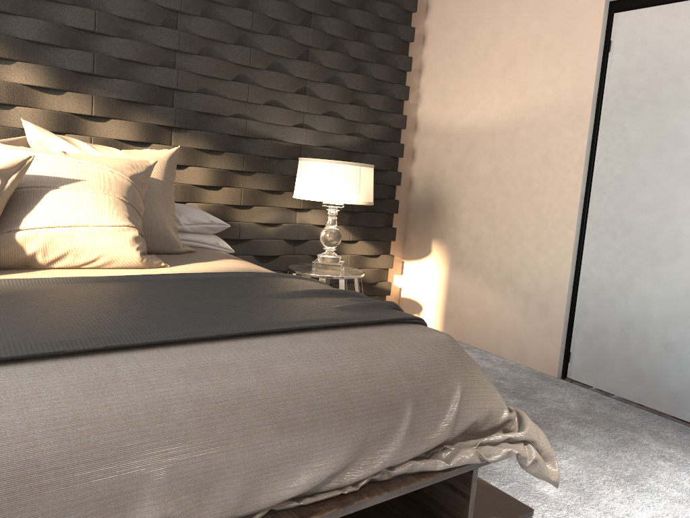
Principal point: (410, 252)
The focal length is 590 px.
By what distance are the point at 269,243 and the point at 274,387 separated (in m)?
2.37

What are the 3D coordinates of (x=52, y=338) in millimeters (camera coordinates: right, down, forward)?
(-756, 181, 1254)

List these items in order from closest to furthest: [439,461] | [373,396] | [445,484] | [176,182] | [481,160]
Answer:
[373,396]
[439,461]
[445,484]
[176,182]
[481,160]

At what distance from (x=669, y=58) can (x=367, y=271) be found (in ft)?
7.46

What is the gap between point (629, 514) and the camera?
1.97 m

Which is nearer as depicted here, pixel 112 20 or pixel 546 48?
pixel 112 20

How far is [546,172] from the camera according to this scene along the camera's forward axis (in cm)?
346

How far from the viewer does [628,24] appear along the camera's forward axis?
3123 millimetres

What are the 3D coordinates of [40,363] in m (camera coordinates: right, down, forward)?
(-0.74, 0.22, 1.19)

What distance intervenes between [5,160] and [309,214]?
6.75ft

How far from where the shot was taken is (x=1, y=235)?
1.87m

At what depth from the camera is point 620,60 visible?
10.4ft

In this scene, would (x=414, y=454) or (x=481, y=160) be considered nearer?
(x=414, y=454)

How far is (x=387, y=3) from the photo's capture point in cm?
393

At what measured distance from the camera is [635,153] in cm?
309

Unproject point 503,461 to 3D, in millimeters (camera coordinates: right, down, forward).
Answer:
(359, 798, 2279)

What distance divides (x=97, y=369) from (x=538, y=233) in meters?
2.72

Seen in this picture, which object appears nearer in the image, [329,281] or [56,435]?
[56,435]

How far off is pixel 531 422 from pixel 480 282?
6.78 feet

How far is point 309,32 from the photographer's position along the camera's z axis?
3589 millimetres

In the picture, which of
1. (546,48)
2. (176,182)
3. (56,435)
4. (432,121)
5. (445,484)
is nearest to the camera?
(56,435)

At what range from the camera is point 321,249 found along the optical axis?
12.7 ft

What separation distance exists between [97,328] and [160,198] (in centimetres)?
128
